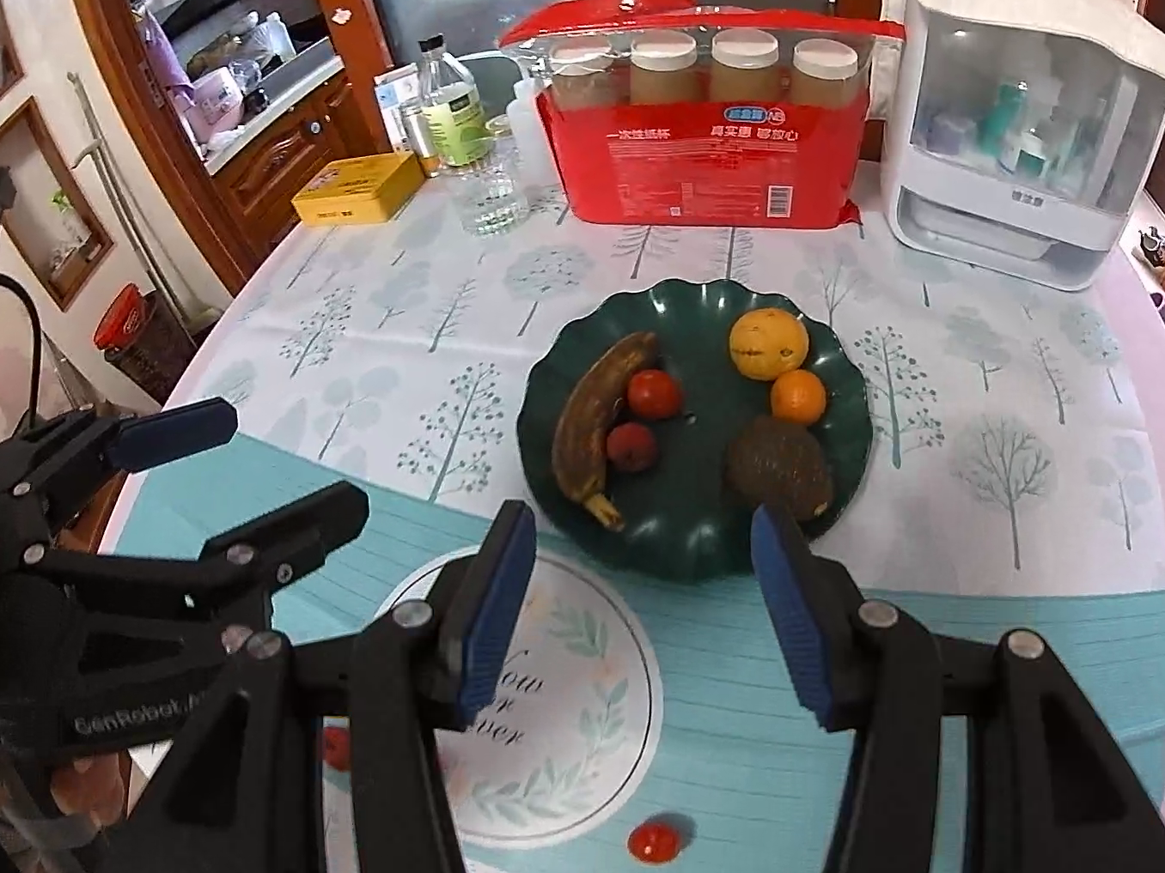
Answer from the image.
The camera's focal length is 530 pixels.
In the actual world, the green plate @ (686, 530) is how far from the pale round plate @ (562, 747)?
~6.1 inches

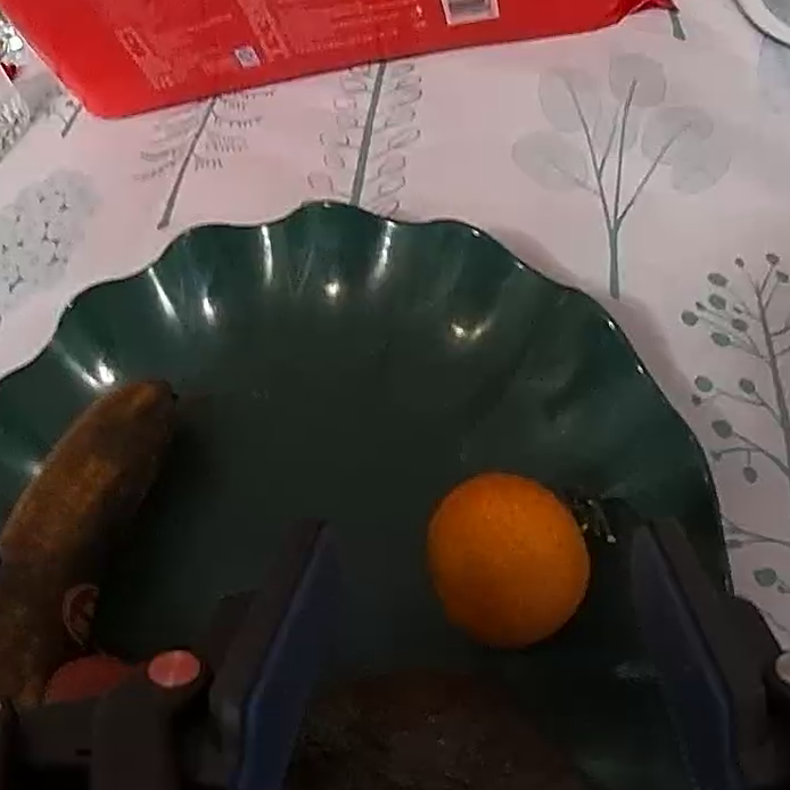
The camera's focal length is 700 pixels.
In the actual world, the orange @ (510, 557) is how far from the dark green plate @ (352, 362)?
~3.3 inches

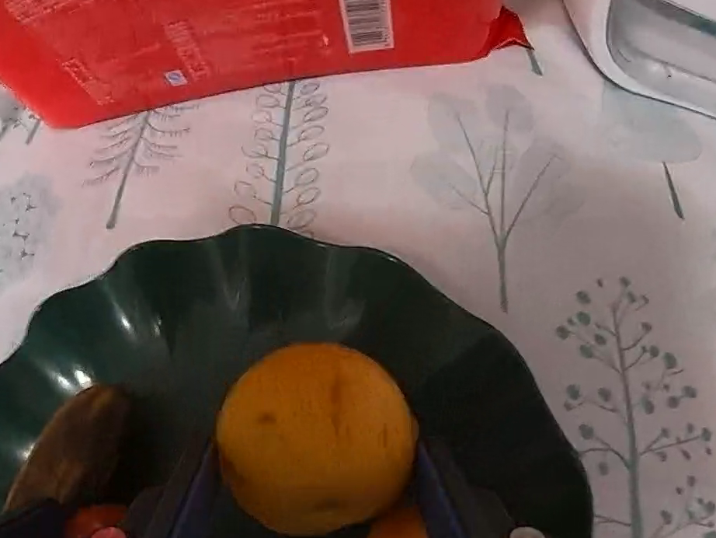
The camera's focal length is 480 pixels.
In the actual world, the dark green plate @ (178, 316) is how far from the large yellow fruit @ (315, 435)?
~3.3 inches

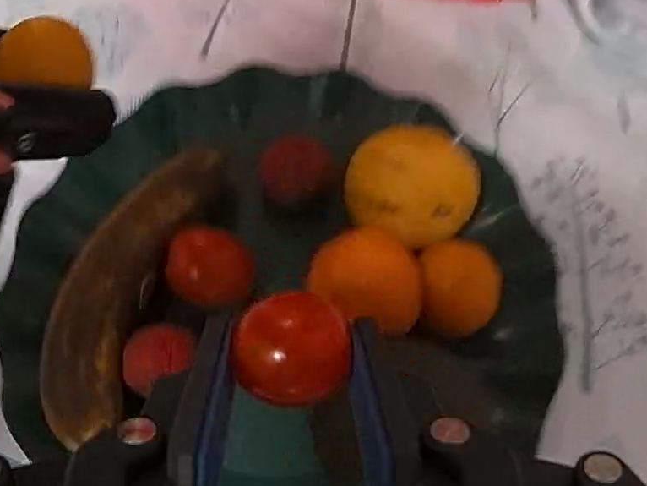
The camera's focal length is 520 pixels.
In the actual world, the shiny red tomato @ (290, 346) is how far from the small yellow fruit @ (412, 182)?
~4.2 inches

